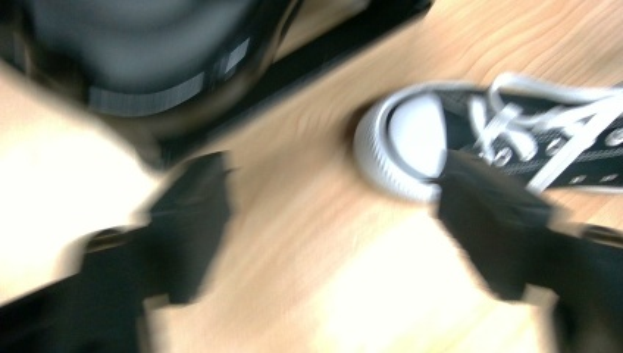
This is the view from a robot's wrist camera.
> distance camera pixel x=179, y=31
13.6 centimetres
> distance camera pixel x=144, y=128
13.2 centimetres
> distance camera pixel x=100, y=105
12.0 centimetres
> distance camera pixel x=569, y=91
19.8 centimetres
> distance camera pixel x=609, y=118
19.4 centimetres
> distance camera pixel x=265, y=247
22.1 centimetres
